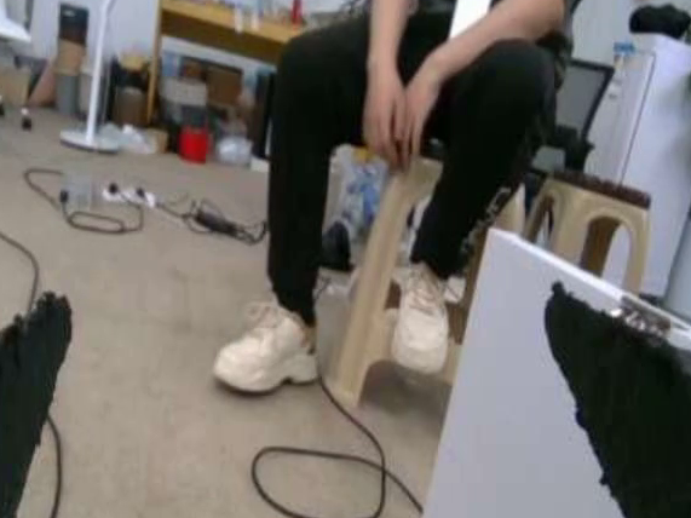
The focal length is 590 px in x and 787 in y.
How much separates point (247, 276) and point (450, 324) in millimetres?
820

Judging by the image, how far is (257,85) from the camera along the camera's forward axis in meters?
4.36

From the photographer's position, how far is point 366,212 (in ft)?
9.25

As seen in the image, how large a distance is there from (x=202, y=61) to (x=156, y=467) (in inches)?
157.80

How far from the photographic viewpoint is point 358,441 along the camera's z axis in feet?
3.75

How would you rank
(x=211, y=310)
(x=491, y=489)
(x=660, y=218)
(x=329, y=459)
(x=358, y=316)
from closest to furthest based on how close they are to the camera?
(x=491, y=489) → (x=329, y=459) → (x=358, y=316) → (x=211, y=310) → (x=660, y=218)

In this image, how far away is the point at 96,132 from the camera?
325.6cm

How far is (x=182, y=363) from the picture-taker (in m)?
1.22

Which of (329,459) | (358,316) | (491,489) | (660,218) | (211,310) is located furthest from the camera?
(660,218)

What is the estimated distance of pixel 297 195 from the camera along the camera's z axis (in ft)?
4.11

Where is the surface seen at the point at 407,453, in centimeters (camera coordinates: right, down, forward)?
(11.8, 28.6, 115.8)

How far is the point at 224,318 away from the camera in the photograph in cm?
150.8

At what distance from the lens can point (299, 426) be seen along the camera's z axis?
3.686 feet

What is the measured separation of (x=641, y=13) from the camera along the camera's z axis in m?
3.50

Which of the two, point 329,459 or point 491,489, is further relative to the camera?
point 329,459

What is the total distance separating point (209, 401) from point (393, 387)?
0.47 metres

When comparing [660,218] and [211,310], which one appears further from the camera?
[660,218]

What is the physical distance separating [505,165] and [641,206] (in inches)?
48.57

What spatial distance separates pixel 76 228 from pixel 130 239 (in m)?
0.17

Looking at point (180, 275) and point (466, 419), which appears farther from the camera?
point (180, 275)

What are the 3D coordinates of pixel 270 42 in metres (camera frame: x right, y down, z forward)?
(-0.541, -1.139, 4.198)

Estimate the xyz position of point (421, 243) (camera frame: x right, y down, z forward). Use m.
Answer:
(0.147, -0.021, 1.211)

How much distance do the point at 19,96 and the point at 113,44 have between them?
0.93 meters
